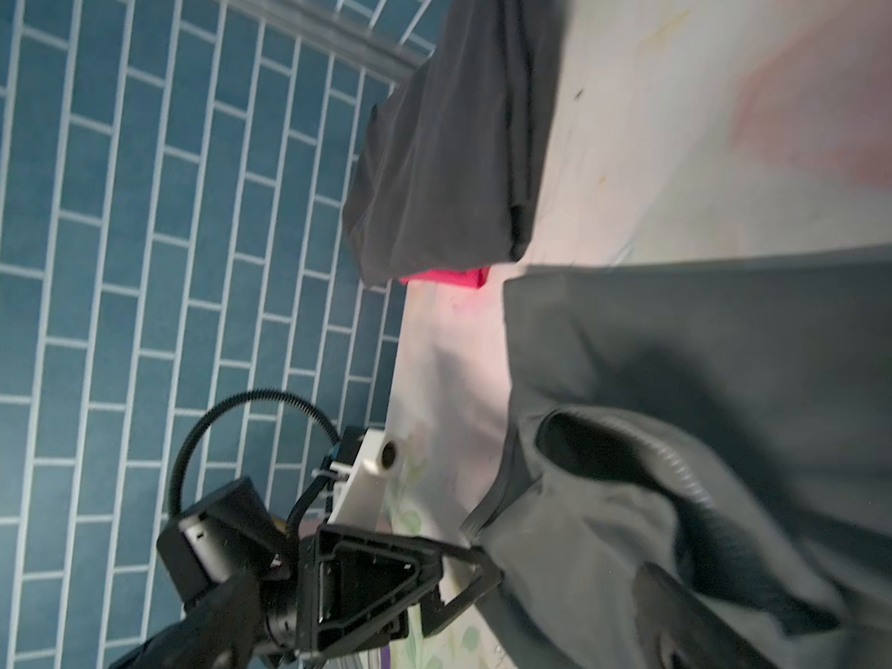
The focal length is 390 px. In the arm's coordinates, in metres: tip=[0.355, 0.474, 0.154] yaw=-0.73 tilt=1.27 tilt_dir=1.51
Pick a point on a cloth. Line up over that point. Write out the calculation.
Cloth: pixel (443, 192)
Spot straight below the gripper: (721, 563)
Gap right in the image ≈ -0.128 m
Gap up in the image ≈ 0.254 m
Image right, in the arm's axes = (cos(yaw), sin(yaw)) = (cos(-0.73), sin(-0.73)) = (0.745, -0.667)
Image up, in the arm's axes = (-sin(yaw), cos(yaw)) = (0.667, 0.745)
Move = gap right * image right + gap up * image up = -0.128 * (0.745, -0.667) + 0.254 * (0.667, 0.745) = (0.074, 0.275) m
Target = tip + move = (0.355, 0.474) + (0.074, 0.275) = (0.429, 0.749) m
Length of the move = sqrt(0.074^2 + 0.275^2) = 0.285 m
Lined up before moving (within 0.02 m)? 0.285 >= 0.02, so no
